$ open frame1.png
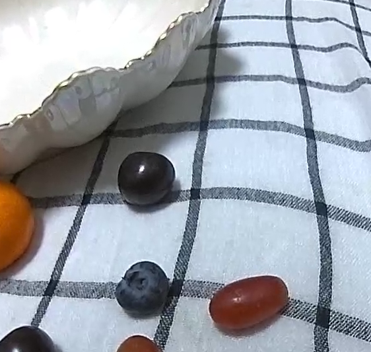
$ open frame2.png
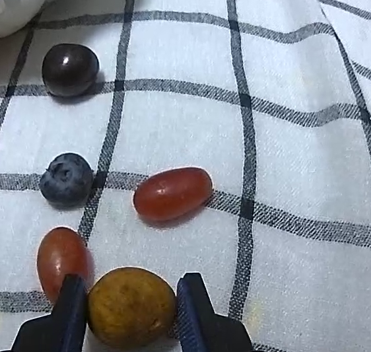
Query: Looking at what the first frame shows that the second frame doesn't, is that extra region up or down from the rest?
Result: Up
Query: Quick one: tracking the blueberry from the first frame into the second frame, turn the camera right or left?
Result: Left
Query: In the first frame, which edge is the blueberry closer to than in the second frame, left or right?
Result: Right
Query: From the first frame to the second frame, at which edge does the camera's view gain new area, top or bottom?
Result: Bottom
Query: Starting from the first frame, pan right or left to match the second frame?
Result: Right
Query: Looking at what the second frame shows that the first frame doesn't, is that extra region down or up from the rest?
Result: Down
